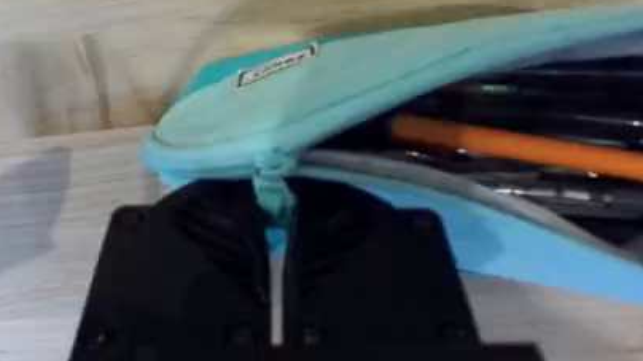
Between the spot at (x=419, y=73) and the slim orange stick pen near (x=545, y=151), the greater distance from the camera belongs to the slim orange stick pen near (x=545, y=151).
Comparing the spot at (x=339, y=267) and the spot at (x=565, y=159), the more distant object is the spot at (x=565, y=159).
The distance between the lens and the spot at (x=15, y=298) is 11 inches.
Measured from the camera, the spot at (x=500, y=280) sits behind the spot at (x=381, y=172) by 3 inches.
